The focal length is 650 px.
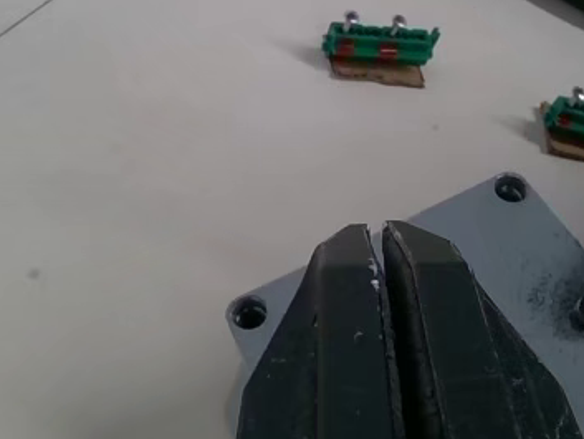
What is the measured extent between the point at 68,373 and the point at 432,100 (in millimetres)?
179

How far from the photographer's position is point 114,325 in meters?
0.188

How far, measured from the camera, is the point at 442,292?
2.82 inches

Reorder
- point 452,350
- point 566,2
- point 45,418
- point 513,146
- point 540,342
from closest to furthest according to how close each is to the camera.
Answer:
1. point 452,350
2. point 540,342
3. point 45,418
4. point 513,146
5. point 566,2

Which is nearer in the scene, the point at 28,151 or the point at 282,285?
the point at 282,285

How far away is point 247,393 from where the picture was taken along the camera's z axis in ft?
0.216

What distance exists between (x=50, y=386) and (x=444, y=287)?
0.443ft

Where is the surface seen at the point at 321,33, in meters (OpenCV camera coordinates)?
(0.013, -0.081, 0.283)

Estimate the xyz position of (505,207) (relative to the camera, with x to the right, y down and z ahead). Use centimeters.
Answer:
(4.6, -0.3, 14.0)

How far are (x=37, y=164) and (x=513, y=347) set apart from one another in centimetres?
18.3

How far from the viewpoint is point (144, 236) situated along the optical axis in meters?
0.207

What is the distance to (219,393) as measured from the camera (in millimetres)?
184

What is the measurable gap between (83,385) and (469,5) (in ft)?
0.834

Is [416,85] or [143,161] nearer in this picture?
[143,161]

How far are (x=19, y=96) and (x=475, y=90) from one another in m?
0.187

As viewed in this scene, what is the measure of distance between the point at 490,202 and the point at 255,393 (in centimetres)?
9.1

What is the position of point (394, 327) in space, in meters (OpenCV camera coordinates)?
(0.012, 0.012, 0.074)

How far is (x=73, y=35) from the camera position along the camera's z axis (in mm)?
249

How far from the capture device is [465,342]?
66 mm

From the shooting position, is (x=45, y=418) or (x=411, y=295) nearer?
(x=411, y=295)

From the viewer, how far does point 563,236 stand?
0.136 meters

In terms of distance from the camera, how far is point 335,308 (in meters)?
0.072

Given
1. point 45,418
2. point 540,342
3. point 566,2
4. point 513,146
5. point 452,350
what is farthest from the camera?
point 566,2
